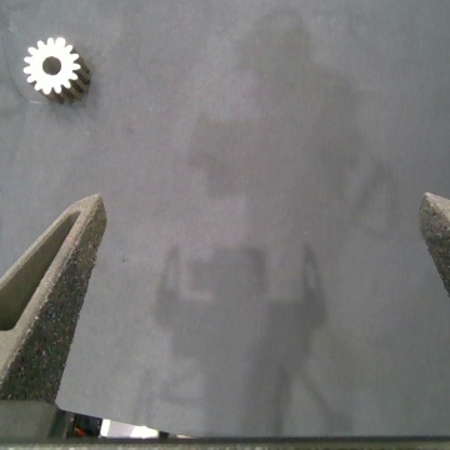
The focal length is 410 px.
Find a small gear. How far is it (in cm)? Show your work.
Location: (59, 74)
Edges: (35, 88), (78, 54)
Size in pixels = √((78 - 35)² + (88 - 54)²) = 55 px
Physical size ≈ 4.1 cm
Distance from the camera = focal length · physical size / size in pixels = 410 · 4.1 / 55 = 30.6 cm
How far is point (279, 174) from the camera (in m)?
0.324
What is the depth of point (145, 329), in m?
0.320
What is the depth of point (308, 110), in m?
0.326
